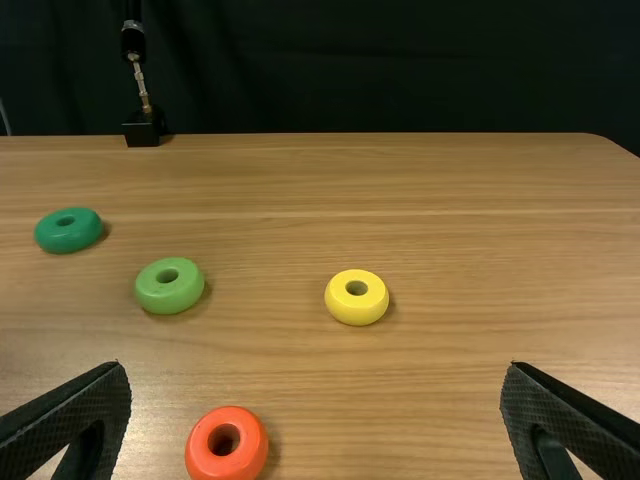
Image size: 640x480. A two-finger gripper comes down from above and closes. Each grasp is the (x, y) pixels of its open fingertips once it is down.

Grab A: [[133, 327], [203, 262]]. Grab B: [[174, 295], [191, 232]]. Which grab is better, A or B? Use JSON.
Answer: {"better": "A", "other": "finger_hits_object"}

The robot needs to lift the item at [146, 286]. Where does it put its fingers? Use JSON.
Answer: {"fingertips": [[123, 307], [216, 278]]}

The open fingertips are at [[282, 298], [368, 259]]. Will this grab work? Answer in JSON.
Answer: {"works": false, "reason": "misses"}

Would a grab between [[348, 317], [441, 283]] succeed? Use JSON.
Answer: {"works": false, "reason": "finger_hits_object"}

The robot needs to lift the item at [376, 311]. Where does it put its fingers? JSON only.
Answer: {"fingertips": [[312, 299], [400, 309]]}

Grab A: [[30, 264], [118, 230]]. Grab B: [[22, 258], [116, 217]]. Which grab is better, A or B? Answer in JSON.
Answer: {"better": "B", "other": "slips"}

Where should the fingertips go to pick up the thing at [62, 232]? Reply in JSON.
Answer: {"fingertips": [[25, 250], [113, 221]]}

